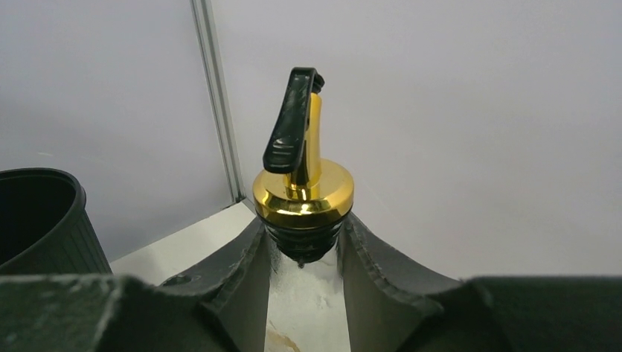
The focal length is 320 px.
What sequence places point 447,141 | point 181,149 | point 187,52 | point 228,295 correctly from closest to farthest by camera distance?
point 228,295
point 447,141
point 187,52
point 181,149

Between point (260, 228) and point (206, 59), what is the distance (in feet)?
2.038

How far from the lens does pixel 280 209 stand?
0.094 m

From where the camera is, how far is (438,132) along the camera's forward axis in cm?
33.0

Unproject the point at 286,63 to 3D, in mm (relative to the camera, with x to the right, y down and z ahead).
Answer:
(-37, -171, 489)

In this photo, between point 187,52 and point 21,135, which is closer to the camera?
point 21,135

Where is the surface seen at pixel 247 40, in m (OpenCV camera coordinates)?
(-0.109, -0.232, 0.551)

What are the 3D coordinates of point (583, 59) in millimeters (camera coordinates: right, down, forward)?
(190, -81, 223)

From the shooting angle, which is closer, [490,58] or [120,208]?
[490,58]

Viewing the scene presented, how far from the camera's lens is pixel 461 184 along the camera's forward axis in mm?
330

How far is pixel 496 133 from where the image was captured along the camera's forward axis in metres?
0.285

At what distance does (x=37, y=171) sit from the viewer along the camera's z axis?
0.452 meters

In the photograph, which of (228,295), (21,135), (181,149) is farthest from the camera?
(181,149)

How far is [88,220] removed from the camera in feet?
1.395

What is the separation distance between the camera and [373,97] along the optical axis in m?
0.382

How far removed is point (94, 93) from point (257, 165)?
0.326 meters

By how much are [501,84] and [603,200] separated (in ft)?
0.381

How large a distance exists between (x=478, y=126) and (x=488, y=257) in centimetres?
14.2

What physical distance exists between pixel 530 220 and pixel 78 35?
67.6 centimetres

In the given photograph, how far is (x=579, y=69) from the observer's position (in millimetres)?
226

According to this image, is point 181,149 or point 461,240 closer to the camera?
point 461,240

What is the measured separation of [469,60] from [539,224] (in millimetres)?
158

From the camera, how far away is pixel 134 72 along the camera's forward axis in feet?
1.928
